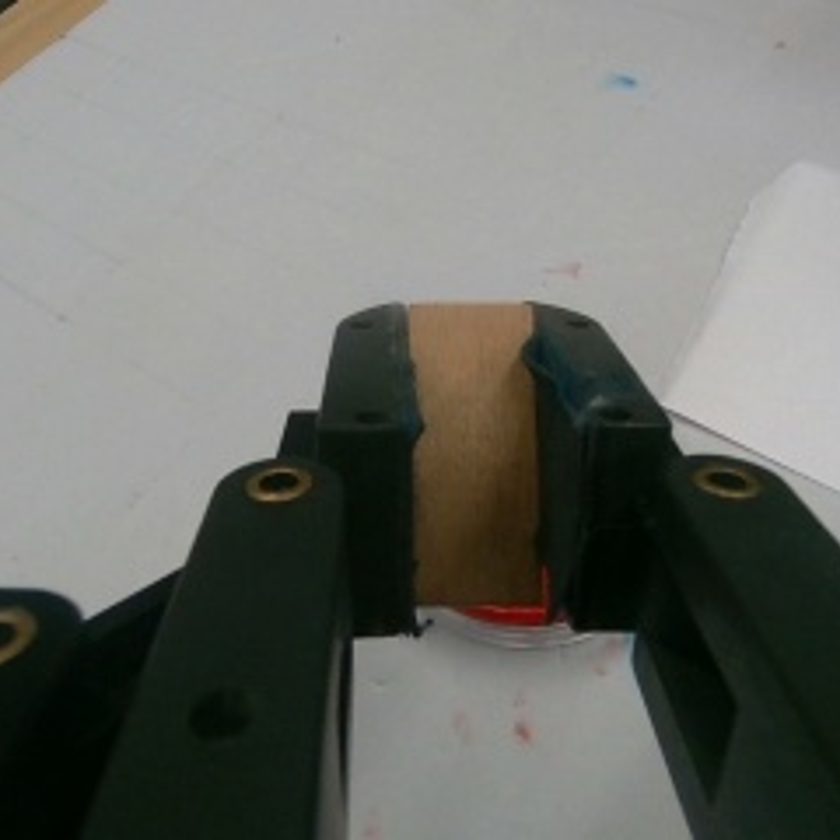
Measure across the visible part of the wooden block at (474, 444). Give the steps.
Physical span ≈ 4.0 cm
Endpoints: (470, 304), (479, 605)
Span in the image = √((479 - 470)² + (605 - 304)²) = 301 px
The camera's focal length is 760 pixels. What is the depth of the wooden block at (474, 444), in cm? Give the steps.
Depth = focal length · physical span / span in the image = 760 · 4.0 / 301 = 10.1 cm
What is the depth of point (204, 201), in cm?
29.4
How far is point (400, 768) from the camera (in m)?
0.178
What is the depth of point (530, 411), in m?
0.099
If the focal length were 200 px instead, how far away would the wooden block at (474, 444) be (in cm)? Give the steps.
Depth = focal length · physical span / span in the image = 200 · 4.0 / 301 = 2.7 cm
